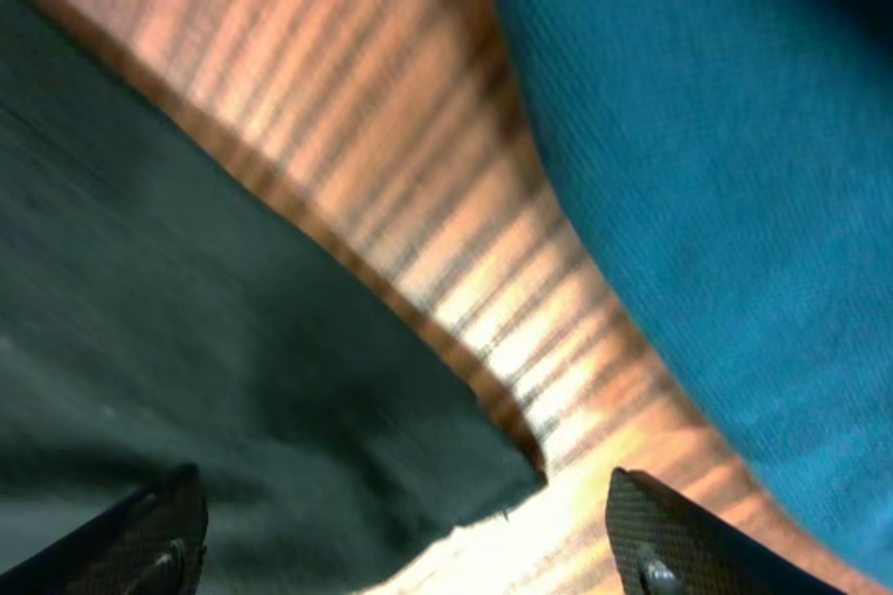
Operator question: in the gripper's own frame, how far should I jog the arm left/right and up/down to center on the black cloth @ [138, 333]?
Left: 0.052 m, up: 0.024 m

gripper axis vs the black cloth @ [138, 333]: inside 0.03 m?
Nope

